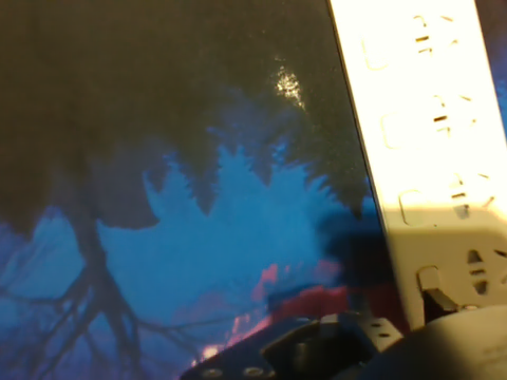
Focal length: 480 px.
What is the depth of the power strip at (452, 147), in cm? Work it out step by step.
True size ≈ 7.2 cm
Opposite edges: (369, 167), (504, 136)
Apparent size = √((504 − 369)² + (167 − 136)²) = 139 px
Depth = focal length × true size ÷ apparent size = 480 × 7.2 ÷ 139 = 24.9 cm
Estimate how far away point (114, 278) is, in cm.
28.6
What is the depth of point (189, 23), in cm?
27.6
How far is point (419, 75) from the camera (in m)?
0.250
